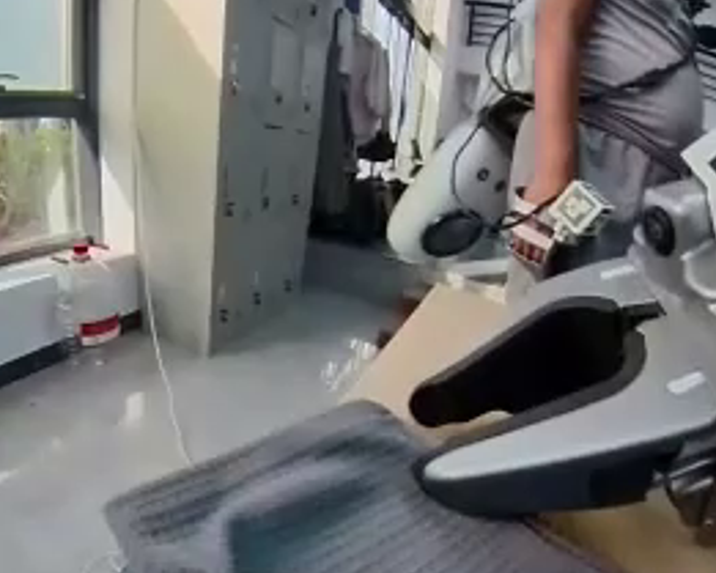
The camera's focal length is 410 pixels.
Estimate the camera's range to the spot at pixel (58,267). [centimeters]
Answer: 119.1 cm.
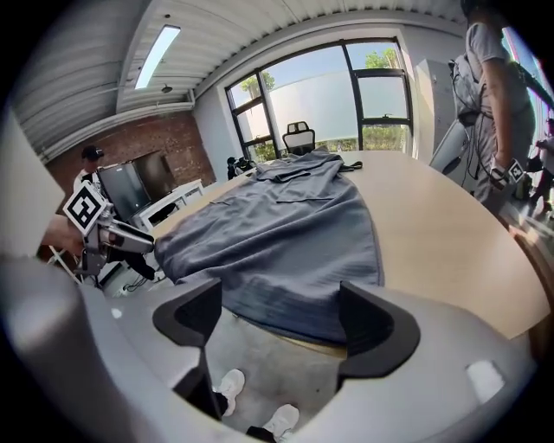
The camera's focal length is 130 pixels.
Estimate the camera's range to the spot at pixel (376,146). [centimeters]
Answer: 174.9 cm.
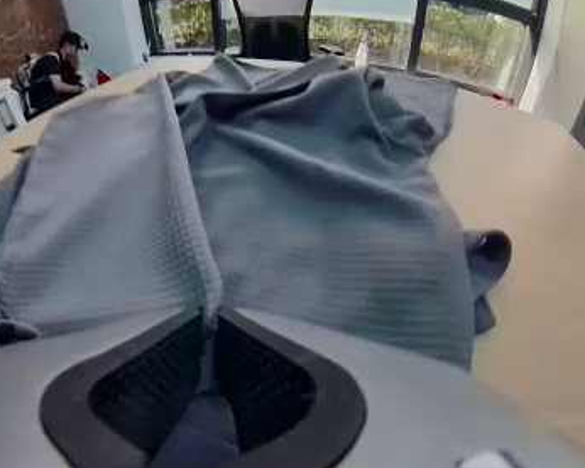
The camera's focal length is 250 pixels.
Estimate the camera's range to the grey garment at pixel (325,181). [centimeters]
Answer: 17.5 cm.
